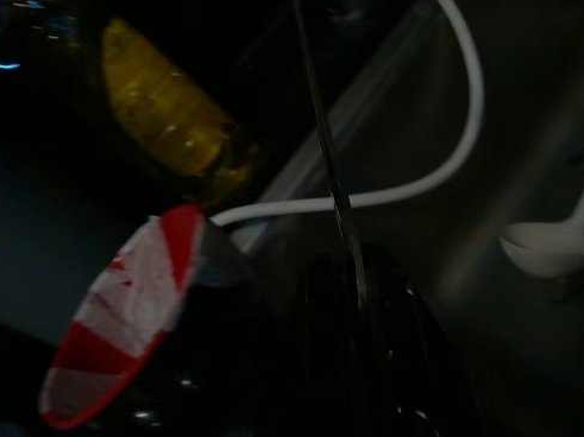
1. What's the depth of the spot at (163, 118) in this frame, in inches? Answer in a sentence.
Relative to the camera, the spot at (163, 118) sits at a depth of 15.7 inches.
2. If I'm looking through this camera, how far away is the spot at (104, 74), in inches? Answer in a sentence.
The estimated depth of the spot at (104, 74) from the camera is 14.7 inches.
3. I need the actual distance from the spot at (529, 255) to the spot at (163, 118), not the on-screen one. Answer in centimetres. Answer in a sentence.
The direct distance between the spot at (529, 255) and the spot at (163, 118) works out to 31.7 centimetres.
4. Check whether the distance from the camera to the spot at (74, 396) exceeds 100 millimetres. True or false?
True.
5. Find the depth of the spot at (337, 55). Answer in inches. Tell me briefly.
The spot at (337, 55) is at a depth of 17.1 inches.
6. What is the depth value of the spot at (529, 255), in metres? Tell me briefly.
The spot at (529, 255) sits 0.383 metres from the camera.
